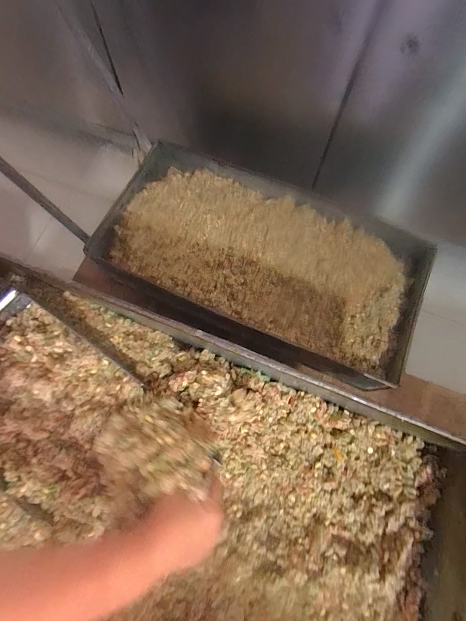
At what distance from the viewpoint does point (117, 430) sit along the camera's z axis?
15.12 inches

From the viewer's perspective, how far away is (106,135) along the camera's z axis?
53.71 inches

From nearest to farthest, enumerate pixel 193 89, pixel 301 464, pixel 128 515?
pixel 128 515
pixel 301 464
pixel 193 89

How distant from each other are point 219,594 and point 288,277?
28.77 inches

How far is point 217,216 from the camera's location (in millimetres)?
984

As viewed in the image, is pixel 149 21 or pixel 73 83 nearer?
pixel 149 21

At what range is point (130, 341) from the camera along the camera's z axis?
452 millimetres

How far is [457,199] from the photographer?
3.583ft

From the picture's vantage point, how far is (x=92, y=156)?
139.5cm

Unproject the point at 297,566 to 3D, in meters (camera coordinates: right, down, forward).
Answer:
(0.088, 0.349, 0.419)

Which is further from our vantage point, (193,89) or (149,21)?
(193,89)

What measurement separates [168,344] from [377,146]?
102.5 cm

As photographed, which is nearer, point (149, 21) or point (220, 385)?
point (220, 385)

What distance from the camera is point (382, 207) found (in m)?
1.258

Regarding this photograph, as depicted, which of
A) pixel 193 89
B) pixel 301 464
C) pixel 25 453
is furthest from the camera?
pixel 193 89

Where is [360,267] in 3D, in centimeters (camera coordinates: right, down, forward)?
(37.7, -12.6, 91.3)

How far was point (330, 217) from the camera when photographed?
2.962ft

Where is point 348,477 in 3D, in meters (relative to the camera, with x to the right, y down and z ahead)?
(0.170, 0.246, 0.452)

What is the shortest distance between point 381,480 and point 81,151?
5.267 ft

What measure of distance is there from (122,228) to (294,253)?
522mm

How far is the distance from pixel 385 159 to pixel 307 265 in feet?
1.744

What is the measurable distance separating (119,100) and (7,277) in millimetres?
848

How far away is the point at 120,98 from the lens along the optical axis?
1.025 metres
